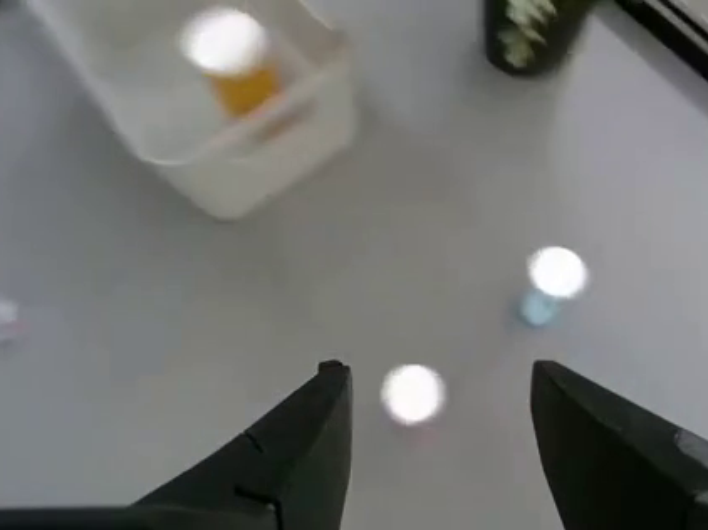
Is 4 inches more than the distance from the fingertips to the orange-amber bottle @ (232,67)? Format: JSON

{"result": false}

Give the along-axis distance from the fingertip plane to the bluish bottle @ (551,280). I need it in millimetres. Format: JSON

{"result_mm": 149}

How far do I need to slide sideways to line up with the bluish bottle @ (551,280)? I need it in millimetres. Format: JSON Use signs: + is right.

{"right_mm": 60}

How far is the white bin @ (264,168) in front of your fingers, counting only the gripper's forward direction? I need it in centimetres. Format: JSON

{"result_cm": 23.3}

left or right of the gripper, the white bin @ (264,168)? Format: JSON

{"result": "left"}

